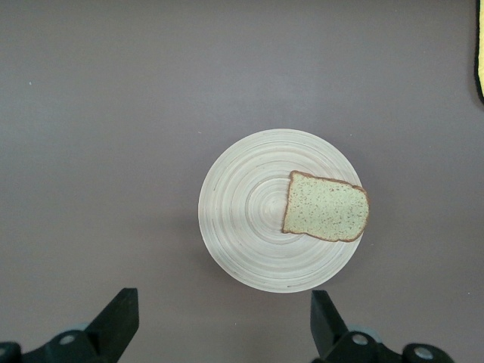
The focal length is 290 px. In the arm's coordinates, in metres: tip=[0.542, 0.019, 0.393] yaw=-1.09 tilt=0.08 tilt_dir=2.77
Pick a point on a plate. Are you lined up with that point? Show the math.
Plate: pixel (243, 200)
Spot straight below the gripper: (250, 189)
Gap right in the picture ≈ -0.015 m
Gap up in the picture ≈ -0.019 m
Picture right, in the arm's axes = (cos(yaw), sin(yaw)) = (cos(-1.09), sin(-1.09)) = (0.462, -0.887)
Picture up, in the arm's axes = (-sin(yaw), cos(yaw)) = (0.887, 0.462)
Move = gap right × picture right + gap up × picture up = -0.015 × (0.462, -0.887) + (-0.019) × (0.887, 0.462) = (-0.024, 0.005) m
Goal = tip + move = (0.542, 0.019) + (-0.024, 0.005) = (0.518, 0.024) m
Length of the move = √((-0.024)² + 0.005²) = 0.025 m
Lined up (within 0.02 m)? 0.025 ≥ 0.02, so no
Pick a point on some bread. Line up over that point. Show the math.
Bread: pixel (328, 209)
Spot straight below the gripper: (250, 189)
Gap right in the picture ≈ 0.136 m
Gap up in the picture ≈ -0.031 m
Picture right, in the arm's axes = (cos(yaw), sin(yaw)) = (cos(-1.09), sin(-1.09)) = (0.462, -0.887)
Picture up, in the arm's axes = (-sin(yaw), cos(yaw)) = (0.887, 0.462)
Move = gap right × picture right + gap up × picture up = 0.136 × (0.462, -0.887) + (-0.031) × (0.887, 0.462) = (0.035, -0.135) m
Goal = tip + move = (0.542, 0.019) + (0.035, -0.135) = (0.577, -0.116) m
Length of the move = √(0.035² + (-0.135)²) = 0.139 m
Lined up before moving (within 0.02 m)? 0.139 ≥ 0.02, so no
